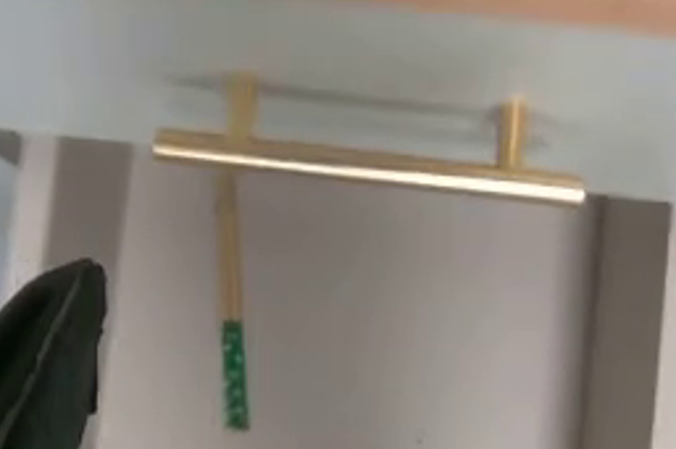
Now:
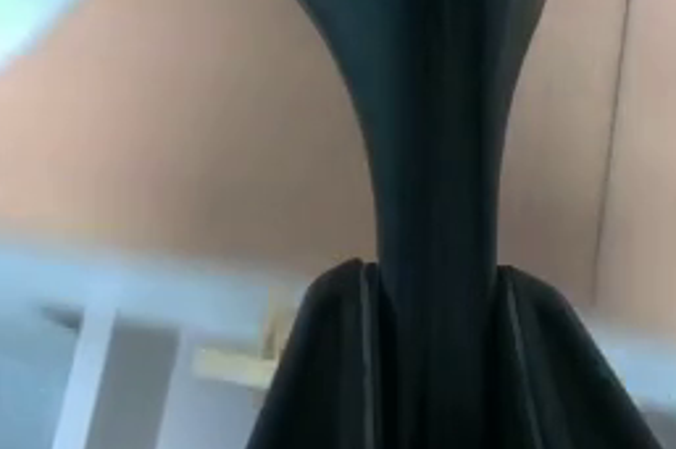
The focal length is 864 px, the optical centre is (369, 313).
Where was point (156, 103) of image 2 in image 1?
out of view
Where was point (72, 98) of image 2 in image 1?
out of view
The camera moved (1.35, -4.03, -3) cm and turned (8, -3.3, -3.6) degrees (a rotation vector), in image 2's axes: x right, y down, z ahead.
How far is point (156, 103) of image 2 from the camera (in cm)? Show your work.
Same point in image 1: out of view, so can't triangulate
Depth by eye: about 23.4 cm
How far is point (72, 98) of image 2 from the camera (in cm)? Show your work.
Same point in image 1: out of view, so can't triangulate
Depth by eye: about 23.3 cm
